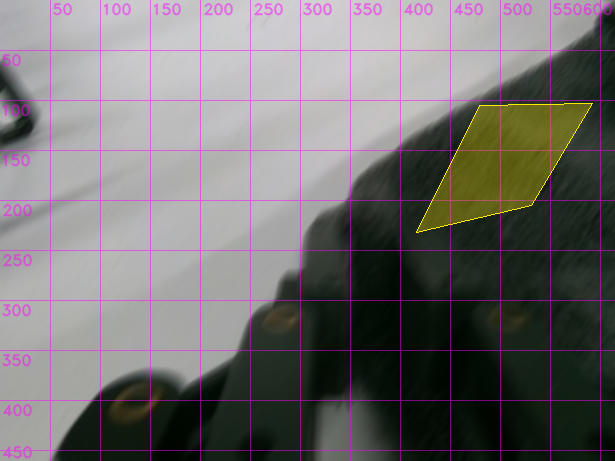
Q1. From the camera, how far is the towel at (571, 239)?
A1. 94 millimetres.

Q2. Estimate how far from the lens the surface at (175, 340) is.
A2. 105 millimetres.

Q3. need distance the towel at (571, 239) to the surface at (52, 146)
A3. 142 millimetres.

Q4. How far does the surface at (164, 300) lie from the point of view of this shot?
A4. 109 millimetres.

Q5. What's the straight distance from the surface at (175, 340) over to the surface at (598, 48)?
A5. 149 millimetres.

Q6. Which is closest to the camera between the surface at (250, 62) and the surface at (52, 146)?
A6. The surface at (52, 146).

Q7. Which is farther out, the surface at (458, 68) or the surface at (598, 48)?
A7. The surface at (458, 68).

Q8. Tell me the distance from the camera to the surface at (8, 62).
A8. 138 millimetres.

